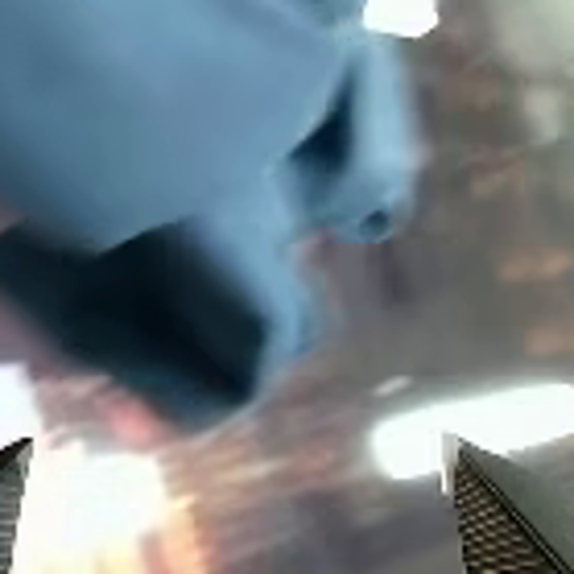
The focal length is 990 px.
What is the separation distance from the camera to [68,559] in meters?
0.225

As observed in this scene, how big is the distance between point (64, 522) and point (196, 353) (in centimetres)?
6.4

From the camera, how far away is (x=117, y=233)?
0.137m

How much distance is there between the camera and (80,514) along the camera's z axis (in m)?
0.232

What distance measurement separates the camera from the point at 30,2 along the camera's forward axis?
0.120 m

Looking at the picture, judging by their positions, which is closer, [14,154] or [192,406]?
[14,154]

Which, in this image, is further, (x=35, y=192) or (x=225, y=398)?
(x=225, y=398)

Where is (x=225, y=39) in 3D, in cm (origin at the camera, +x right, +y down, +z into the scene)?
(-0.9, -3.5, 14.0)

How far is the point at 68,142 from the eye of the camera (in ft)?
0.419

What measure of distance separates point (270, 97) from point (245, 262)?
0.045 m

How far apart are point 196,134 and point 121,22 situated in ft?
0.062

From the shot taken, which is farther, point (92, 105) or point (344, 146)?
point (344, 146)

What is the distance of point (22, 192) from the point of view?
128 millimetres

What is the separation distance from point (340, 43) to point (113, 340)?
76 mm

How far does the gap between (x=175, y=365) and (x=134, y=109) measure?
0.250 feet

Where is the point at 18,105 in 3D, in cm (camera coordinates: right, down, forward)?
(-3.3, -2.3, 12.3)

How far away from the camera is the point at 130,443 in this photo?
251 mm

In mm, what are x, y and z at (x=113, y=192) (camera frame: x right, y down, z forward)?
(-23, -13, 133)

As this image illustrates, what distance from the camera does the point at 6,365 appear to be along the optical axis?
230mm

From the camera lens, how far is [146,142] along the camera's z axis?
13.5cm

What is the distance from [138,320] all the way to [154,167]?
0.207 ft
